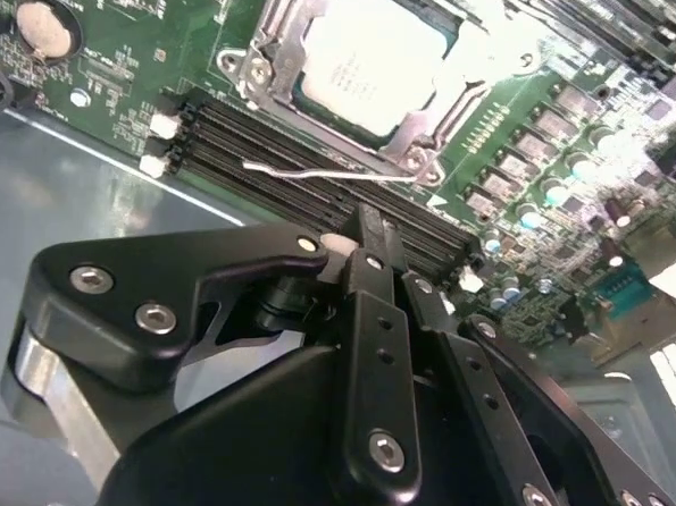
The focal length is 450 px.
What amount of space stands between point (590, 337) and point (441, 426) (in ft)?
0.54

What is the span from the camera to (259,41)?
0.16m

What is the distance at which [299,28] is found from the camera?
0.518ft

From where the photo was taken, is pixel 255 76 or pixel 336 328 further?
pixel 255 76

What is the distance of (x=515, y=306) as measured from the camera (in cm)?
23.9

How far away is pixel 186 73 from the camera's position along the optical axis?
18.0cm

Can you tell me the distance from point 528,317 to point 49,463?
0.723 ft

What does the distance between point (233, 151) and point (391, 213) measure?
0.08 m

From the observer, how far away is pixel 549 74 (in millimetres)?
164

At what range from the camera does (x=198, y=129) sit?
0.19 metres

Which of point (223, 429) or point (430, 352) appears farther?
point (430, 352)

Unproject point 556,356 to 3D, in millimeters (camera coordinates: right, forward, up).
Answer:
(118, 242, -56)

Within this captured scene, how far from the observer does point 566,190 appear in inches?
7.32

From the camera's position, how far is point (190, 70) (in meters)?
0.18

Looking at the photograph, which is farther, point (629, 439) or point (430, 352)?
point (629, 439)

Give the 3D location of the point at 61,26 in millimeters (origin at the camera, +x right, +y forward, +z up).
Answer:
(-104, 168, 86)

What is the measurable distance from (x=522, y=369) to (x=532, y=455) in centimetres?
3.3

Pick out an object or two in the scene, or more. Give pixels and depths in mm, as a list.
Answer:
- cpu (368, 59): 161 mm
- thin bent metal rod (317, 173): 200 mm
